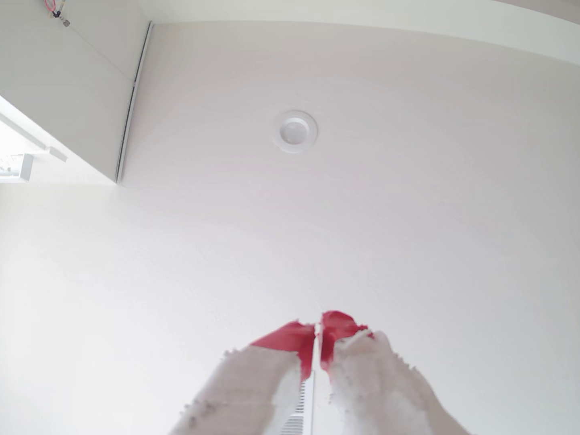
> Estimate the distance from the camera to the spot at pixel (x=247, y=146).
around 111.1 centimeters
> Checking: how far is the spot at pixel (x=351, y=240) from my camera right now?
around 106.3 centimeters
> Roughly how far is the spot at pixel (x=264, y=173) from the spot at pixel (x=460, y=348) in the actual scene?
around 58.8 centimeters
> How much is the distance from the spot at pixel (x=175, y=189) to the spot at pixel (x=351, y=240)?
around 40.9 centimeters
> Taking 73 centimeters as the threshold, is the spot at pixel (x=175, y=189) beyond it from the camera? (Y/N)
Y
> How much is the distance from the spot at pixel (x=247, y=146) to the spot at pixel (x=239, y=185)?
around 9.2 centimeters
